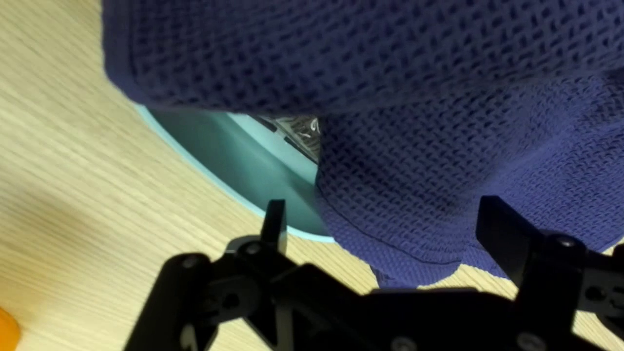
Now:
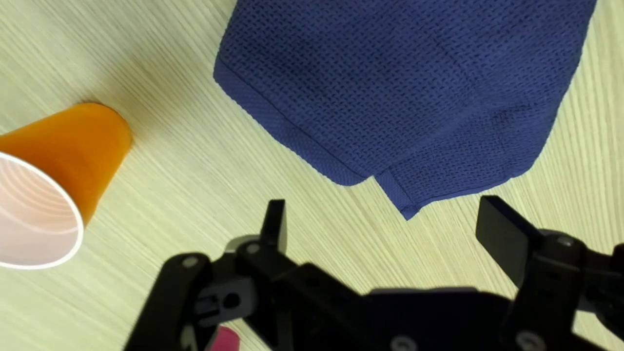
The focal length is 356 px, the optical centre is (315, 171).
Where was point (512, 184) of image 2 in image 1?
hidden
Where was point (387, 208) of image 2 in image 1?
hidden
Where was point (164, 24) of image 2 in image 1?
[5, 178]
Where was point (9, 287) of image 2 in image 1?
out of view
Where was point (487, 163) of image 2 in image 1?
hidden
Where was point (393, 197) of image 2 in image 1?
hidden
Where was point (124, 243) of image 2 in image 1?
out of view
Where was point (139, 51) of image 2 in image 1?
out of view
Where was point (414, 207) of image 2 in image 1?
hidden
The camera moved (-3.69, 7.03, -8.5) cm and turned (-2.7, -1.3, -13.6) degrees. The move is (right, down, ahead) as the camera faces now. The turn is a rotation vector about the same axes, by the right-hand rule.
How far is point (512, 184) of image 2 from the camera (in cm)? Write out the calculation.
Same point in image 1: hidden, so can't triangulate
Estimated depth: about 36.0 cm
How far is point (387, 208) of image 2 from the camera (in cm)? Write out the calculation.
Same point in image 1: hidden, so can't triangulate
Estimated depth: about 37.2 cm
